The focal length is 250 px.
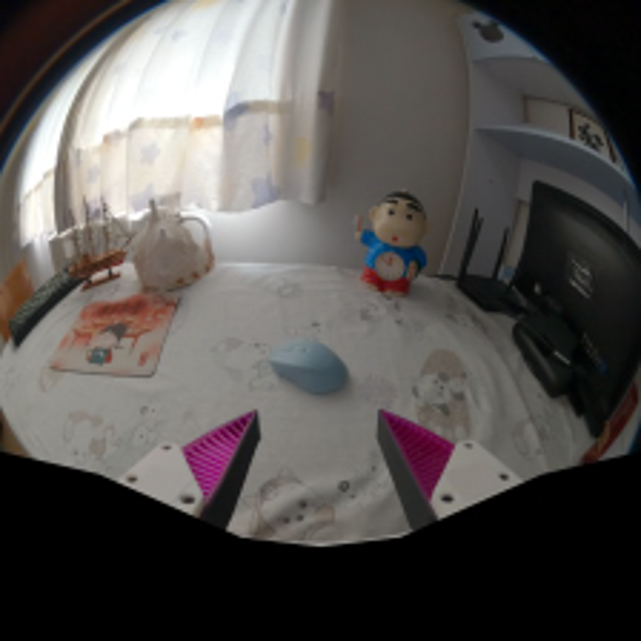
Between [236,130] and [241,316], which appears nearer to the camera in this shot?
[241,316]

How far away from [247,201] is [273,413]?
21.30 inches

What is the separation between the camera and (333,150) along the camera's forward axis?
2.012 ft

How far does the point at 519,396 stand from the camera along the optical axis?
0.308 m

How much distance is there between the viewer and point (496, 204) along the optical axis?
2.176 ft

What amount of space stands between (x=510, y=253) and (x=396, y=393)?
0.887 m

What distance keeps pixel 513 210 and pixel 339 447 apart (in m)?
1.003

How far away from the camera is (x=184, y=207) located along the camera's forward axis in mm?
646

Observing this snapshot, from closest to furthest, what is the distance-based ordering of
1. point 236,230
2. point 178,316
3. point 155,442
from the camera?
point 155,442 < point 178,316 < point 236,230

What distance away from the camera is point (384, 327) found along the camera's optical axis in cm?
43.0

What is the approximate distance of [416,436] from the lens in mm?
115

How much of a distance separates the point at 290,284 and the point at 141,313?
0.307m

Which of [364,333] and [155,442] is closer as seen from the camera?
[155,442]

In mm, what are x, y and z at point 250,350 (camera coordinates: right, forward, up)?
(-101, 349, -45)

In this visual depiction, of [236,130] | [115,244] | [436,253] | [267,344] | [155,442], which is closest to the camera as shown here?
[155,442]

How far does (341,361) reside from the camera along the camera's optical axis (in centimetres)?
31.8

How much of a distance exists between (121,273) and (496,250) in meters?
1.245

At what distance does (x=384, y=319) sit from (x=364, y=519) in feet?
1.124

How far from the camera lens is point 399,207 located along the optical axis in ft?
1.389

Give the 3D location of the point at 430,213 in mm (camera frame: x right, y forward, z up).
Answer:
(368, 729, 356)

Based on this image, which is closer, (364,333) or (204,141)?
(364,333)

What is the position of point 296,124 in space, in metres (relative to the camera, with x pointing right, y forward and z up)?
(-0.072, 0.558, 0.565)

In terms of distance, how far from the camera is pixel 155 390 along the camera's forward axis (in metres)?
0.260
